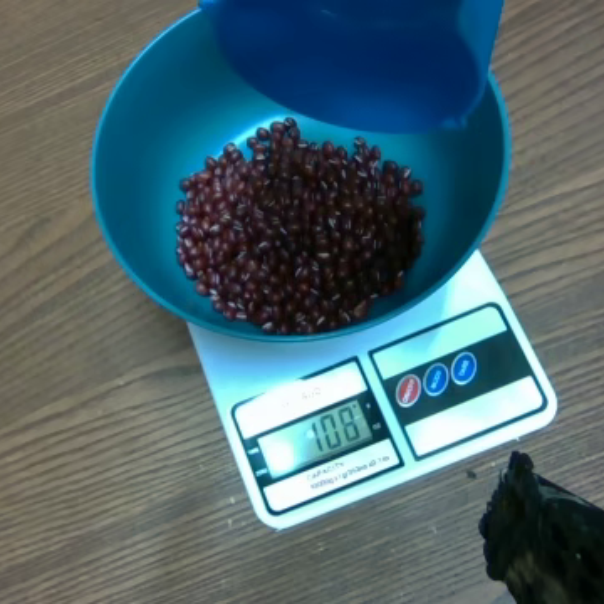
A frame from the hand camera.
<question>if the hand moves 140 millimeters straight ahead, does it still fall short of the blue bowl near column 185, row 108</question>
<answer>yes</answer>
<question>Is the target, the white scale near column 358, row 410, left or right of where the fingers are?</question>
<answer>right</answer>
<question>Teleop check — nudging the hand 53 millimeters forward, would it still be short of the blue scoop near column 368, row 64?</question>
<answer>yes</answer>
<question>As seen by the hand camera, should the hand move up or down to line up on the blue bowl near column 185, row 108?</question>
<answer>up</answer>
<question>Approach-axis distance from fingertips to the white scale near column 358, row 410, please. Give it in mm.</question>
<answer>144 millimeters</answer>
<question>How far sideways must you move the gripper to be aligned with the blue scoop near column 368, row 64 (mm)?</question>
<answer>right 41 millimeters</answer>
